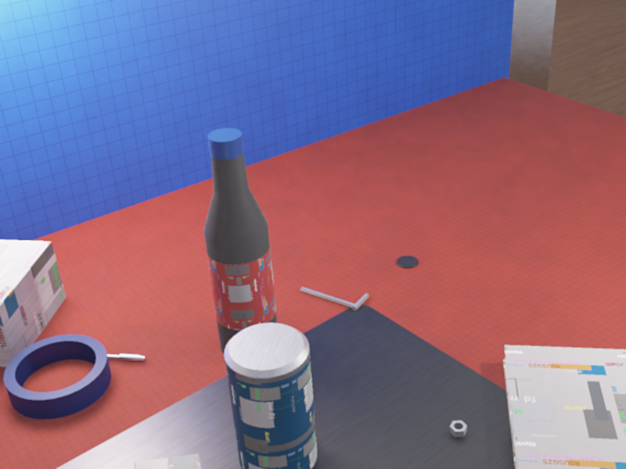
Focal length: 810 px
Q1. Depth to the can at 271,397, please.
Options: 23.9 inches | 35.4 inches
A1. 23.9 inches

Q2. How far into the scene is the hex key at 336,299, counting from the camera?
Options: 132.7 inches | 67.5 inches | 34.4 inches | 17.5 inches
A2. 34.4 inches

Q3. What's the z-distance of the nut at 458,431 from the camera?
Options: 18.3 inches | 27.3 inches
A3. 27.3 inches

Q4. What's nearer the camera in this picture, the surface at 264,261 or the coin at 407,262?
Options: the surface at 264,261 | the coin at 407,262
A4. the surface at 264,261

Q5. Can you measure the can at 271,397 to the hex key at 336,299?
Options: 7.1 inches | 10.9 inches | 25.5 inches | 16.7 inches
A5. 10.9 inches

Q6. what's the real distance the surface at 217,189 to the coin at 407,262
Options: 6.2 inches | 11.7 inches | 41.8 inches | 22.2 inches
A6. 11.7 inches

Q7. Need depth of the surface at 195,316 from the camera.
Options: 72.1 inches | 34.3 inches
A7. 34.3 inches

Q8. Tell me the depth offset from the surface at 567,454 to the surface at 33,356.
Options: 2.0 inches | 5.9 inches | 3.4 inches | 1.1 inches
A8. 5.9 inches

